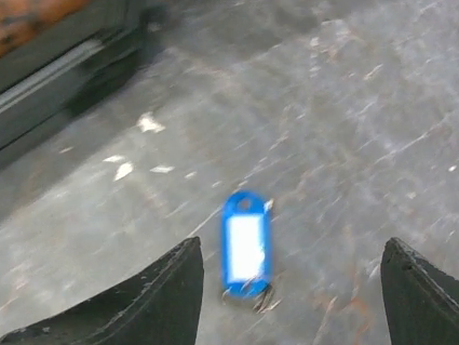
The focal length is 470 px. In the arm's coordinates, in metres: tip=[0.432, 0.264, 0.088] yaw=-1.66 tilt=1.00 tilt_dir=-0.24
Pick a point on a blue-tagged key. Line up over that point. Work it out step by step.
Blue-tagged key: pixel (245, 248)
Where the gripper would land: (259, 244)
Gap right in the image ≈ -0.007 m
Gap up in the image ≈ -0.002 m
Image right, in the arm's axes = (cos(yaw), sin(yaw)) = (cos(-1.66), sin(-1.66)) = (-0.089, -0.996)
Image up, in the arm's axes = (-sin(yaw), cos(yaw)) = (0.996, -0.089)
Move = gap right × image right + gap up × image up = -0.007 × (-0.089, -0.996) + (-0.002) × (0.996, -0.089) = (-0.001, 0.007) m
New position = tip + move = (0.432, 0.264) + (-0.001, 0.007) = (0.431, 0.271) m
Length of the move = √((-0.001)² + 0.007²) = 0.007 m
Lined up before the move (within 0.02 m)? 0.007 < 0.02, so yes
